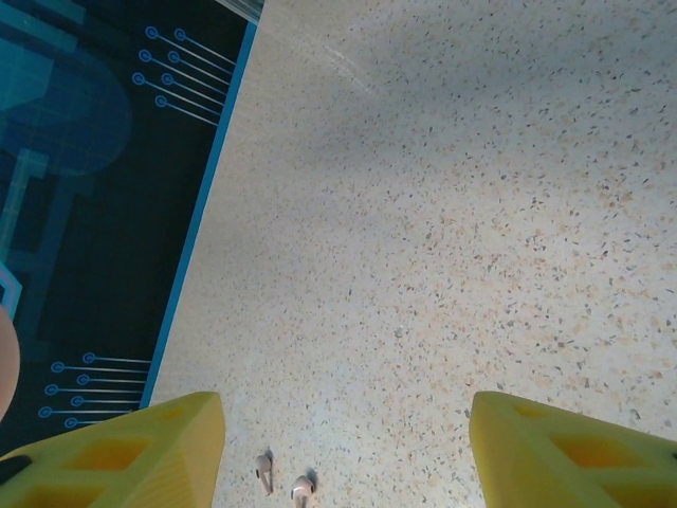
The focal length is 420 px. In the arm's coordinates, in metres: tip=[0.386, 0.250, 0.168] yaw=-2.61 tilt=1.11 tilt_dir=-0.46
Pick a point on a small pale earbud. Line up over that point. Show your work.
Small pale earbud: pixel (264, 465)
Spot straight below the gripper: (599, 417)
Gap right in the picture ≈ -0.281 m
Gap up in the picture ≈ -0.033 m
Picture right, in the arm's axes = (cos(yaw), sin(yaw)) = (cos(-2.61), sin(-2.61)) = (-0.862, -0.507)
Picture up, in the arm's axes = (-sin(yaw), cos(yaw)) = (0.507, -0.862)
Move = gap right × picture right + gap up × picture up = -0.281 × (-0.862, -0.507) + (-0.033) × (0.507, -0.862) = (0.225, 0.171) m
Goal = tip + move = (0.386, 0.250) + (0.225, 0.171) = (0.611, 0.421) m
Length of the move = √(0.225² + 0.171²) = 0.283 m
Lined up to begin with (within 0.02 m)? 0.283 ≥ 0.02, so no
